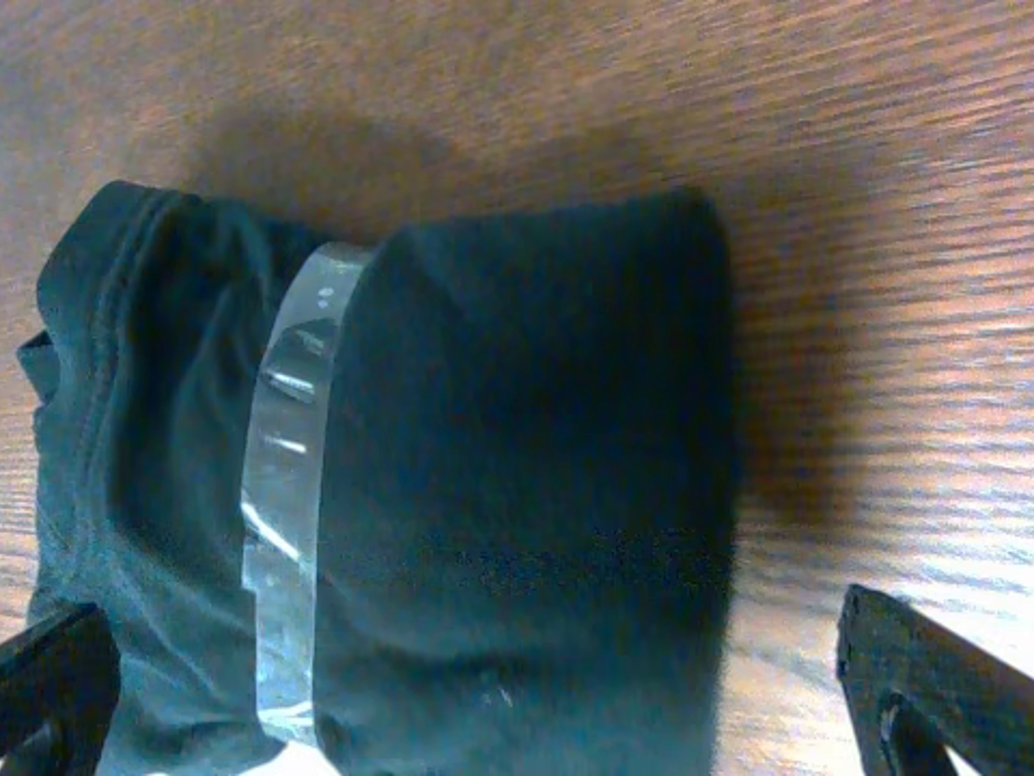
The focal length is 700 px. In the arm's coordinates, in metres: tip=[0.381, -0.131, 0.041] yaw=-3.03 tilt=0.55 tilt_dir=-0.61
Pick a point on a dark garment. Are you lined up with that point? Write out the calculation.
Dark garment: at (528, 483)
Spot straight below the gripper: (488, 602)
Gap right in the image ≈ 0.005 m
Gap up in the image ≈ 0.019 m
Image right, in the arm's axes = (cos(yaw), sin(yaw)) = (cos(-3.03), sin(-3.03)) = (-0.994, -0.111)
Image up, in the arm's axes = (-sin(yaw), cos(yaw)) = (0.111, -0.994)
Move = gap right × image right + gap up × image up = 0.005 × (-0.994, -0.111) + 0.019 × (0.111, -0.994) = (-0.003, -0.019) m
Goal = tip + move = (0.381, -0.131) + (-0.003, -0.019) = (0.378, -0.150) m
Length of the move = √((-0.003)² + (-0.019)²) = 0.019 m
Lined up (within 0.02 m)? 0.019 < 0.02, so yes
